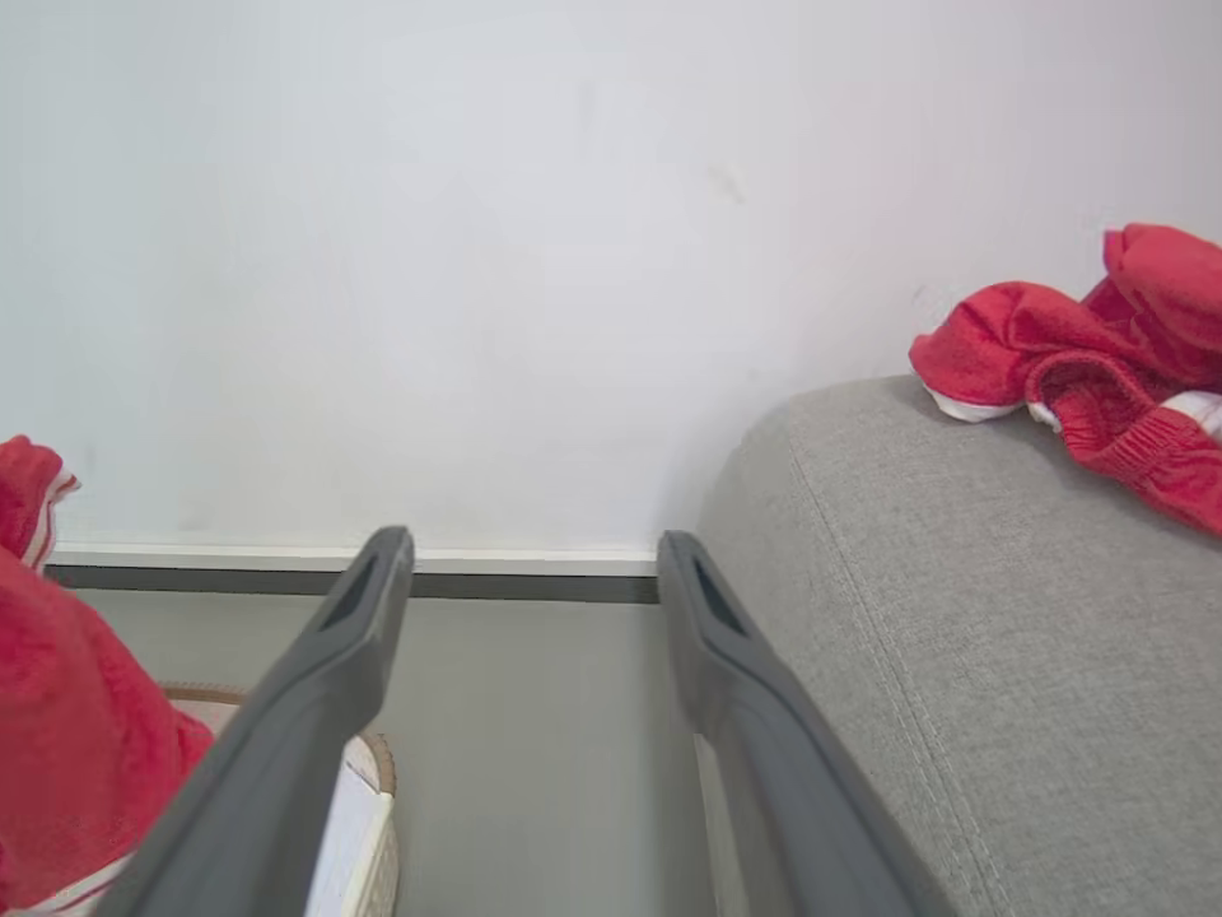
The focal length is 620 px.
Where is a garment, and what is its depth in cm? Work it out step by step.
Location: (1186, 373)
Endpoints: (1113, 476), (1217, 247)
Size in the image = sqrt((1217 - 1113)^2 + (476 - 247)^2) = 252 px
True size ≈ 9.8 cm
Distance = focal length * true size / size in the image = 620 * 9.8 / 252 = 24.1 cm
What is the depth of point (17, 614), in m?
0.260
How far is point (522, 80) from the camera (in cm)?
42.9
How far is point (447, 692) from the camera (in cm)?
62.8
